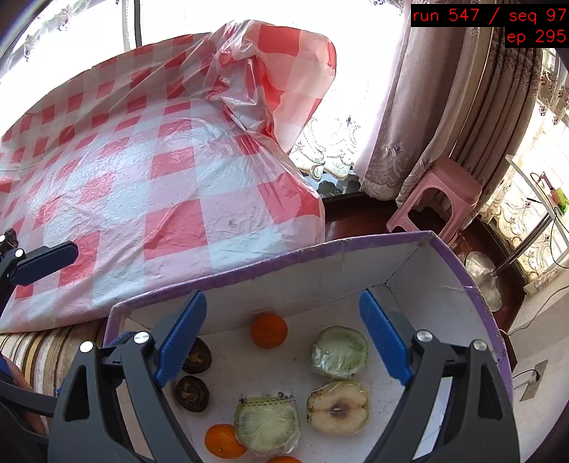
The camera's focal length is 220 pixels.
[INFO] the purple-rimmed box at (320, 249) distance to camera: 17 centimetres
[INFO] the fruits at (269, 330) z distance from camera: 20 centimetres
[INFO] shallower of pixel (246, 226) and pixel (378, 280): pixel (246, 226)
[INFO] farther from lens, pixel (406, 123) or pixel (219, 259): pixel (406, 123)
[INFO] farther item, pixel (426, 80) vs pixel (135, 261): pixel (426, 80)
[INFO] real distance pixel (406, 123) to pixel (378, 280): 77 centimetres
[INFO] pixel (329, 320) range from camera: 24 centimetres
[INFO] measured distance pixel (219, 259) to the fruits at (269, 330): 9 centimetres
